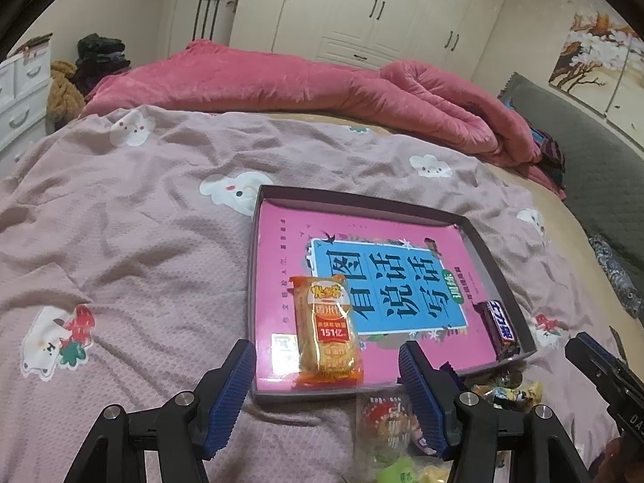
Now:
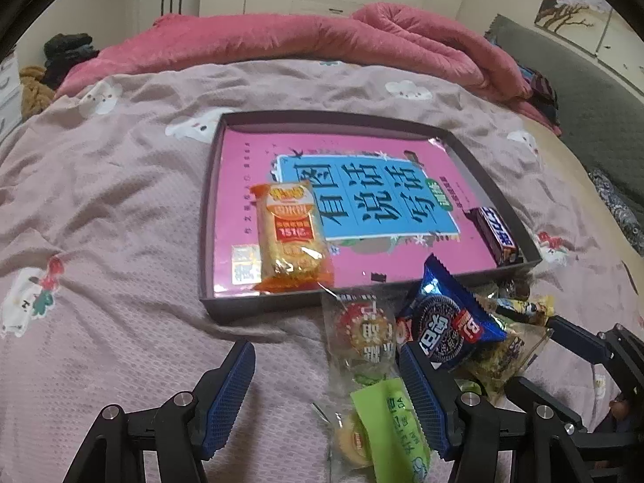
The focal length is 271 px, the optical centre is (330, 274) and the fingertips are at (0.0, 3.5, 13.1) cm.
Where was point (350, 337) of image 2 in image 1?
[377, 429]
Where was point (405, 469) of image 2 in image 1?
out of view
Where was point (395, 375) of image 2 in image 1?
[407, 455]
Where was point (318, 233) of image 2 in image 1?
[352, 333]
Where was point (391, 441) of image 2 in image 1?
out of view
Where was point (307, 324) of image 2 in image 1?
[340, 414]
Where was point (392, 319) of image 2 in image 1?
[410, 415]
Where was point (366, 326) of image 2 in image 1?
[391, 422]
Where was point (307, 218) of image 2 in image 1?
[344, 319]
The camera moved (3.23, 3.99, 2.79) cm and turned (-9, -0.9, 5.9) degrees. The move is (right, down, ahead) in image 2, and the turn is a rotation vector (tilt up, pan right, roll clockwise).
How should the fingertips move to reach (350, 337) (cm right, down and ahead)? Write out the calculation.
Match in image 1: (377, 429)
Lens distortion: too large to triangulate
Depth by eye ≈ 14.2 cm
Right of the camera = (x - centre x) × depth / focal length = (350 - 330) × 14.2 / 271 = 1.0 cm
Down from the camera = (y - centre y) × depth / focal length = (337 - 274) × 14.2 / 271 = 3.3 cm
Offset = (right, down, depth) - fingertips = (1.0, 3.3, 14.2) - (0.0, 3.5, 13.1) = (1.0, -0.2, 1.1) cm
Would closing now pinch that exact spot? maybe
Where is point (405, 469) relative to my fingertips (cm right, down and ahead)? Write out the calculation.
Match in image 1: out of view, so can't triangulate
Depth by eye ≈ 11.3 cm
Right of the camera ≈ 4.0 cm
Down from the camera ≈ 10.4 cm
Offset = (right, down, depth) - fingertips = (4.0, 10.4, 11.3) - (0.0, 3.5, 13.1) = (4.0, 6.9, -1.8) cm
Would closing now pinch that exact spot? no
